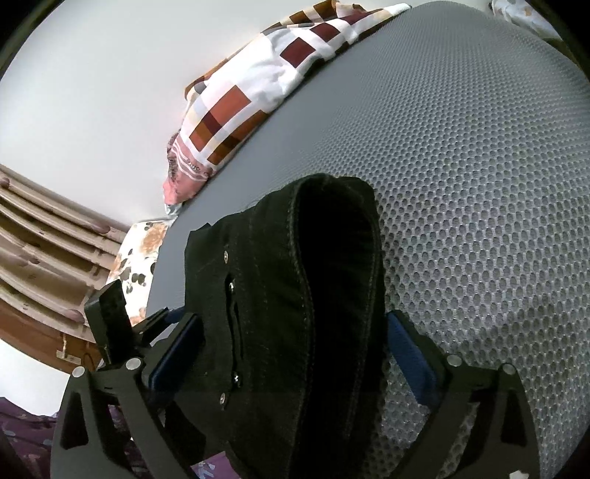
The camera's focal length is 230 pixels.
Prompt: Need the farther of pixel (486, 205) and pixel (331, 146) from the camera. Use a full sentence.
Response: Of pixel (486, 205) and pixel (331, 146), the camera is farther from pixel (331, 146).

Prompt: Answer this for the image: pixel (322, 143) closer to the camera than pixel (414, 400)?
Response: No.

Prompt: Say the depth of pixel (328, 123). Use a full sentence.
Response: Pixel (328, 123) sits 227 millimetres from the camera.

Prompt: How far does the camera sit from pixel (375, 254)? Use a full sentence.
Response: The estimated depth of pixel (375, 254) from the camera is 108 millimetres.

